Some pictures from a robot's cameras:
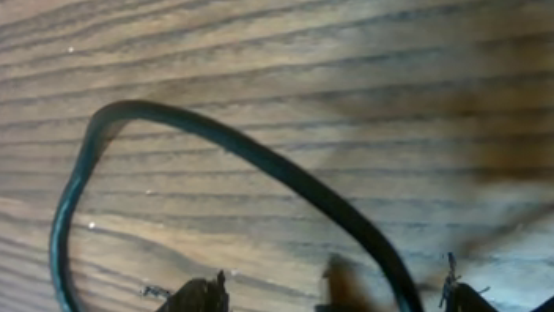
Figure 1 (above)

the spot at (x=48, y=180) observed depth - 18.6cm
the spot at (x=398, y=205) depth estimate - 13.0cm
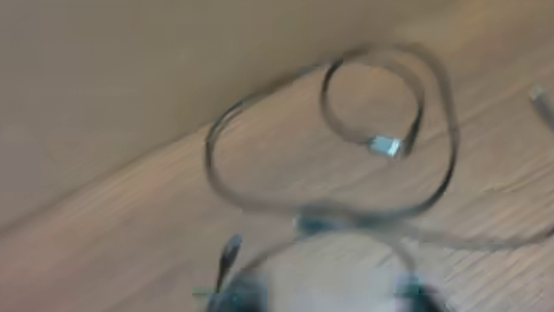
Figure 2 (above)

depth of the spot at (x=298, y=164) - 57.3cm
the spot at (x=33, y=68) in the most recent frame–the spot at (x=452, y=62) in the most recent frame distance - 44.5cm
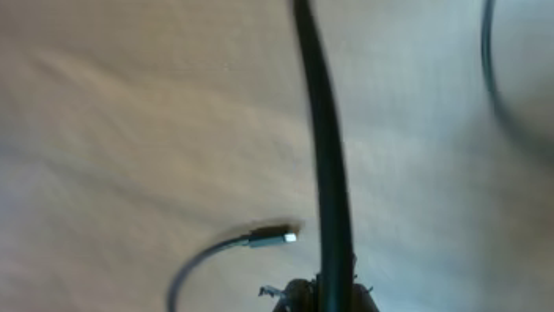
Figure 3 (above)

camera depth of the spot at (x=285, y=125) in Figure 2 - 60.8cm
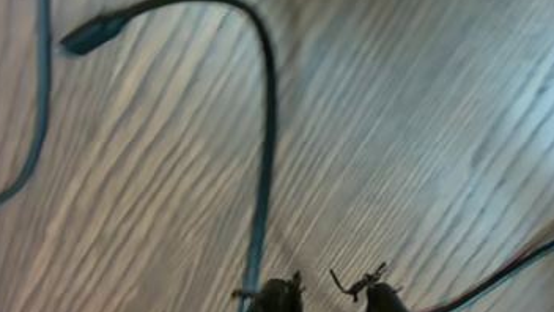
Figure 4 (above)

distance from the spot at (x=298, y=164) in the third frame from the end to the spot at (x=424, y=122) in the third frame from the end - 14.8cm
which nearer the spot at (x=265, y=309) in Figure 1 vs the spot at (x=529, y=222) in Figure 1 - the spot at (x=529, y=222) in Figure 1
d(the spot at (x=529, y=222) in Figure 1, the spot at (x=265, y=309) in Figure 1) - 8.1cm
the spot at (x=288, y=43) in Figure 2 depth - 59.8cm
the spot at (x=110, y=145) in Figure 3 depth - 35.4cm
